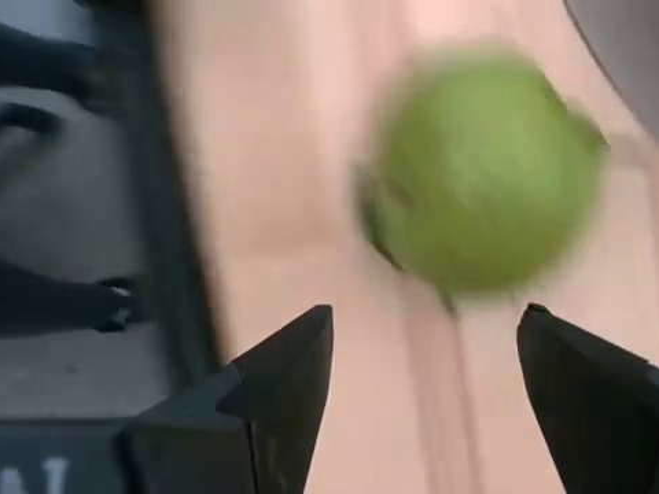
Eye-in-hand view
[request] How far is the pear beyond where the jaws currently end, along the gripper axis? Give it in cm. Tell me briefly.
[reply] About 1.5 centimetres.
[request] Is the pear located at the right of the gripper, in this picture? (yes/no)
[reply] yes
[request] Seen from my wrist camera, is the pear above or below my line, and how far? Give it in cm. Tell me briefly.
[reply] 3.4 centimetres up relative to the gripper axis.
